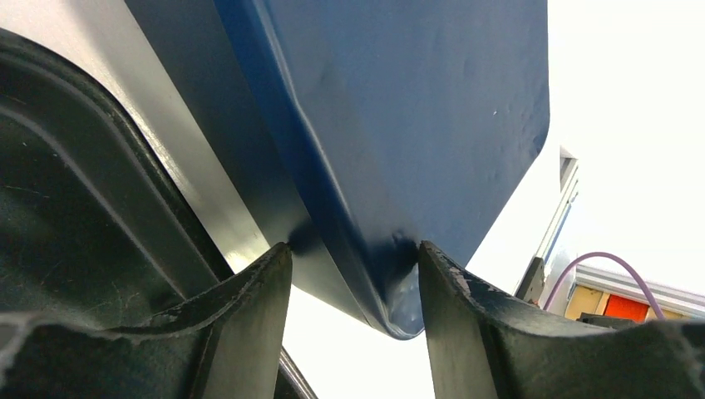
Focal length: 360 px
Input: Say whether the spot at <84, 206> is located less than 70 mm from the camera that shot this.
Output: no
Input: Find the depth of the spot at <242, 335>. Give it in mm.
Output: 84 mm
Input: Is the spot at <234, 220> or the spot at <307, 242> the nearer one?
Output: the spot at <307, 242>
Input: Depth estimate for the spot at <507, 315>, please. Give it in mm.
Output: 74 mm
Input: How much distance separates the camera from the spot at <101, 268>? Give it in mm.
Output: 116 mm
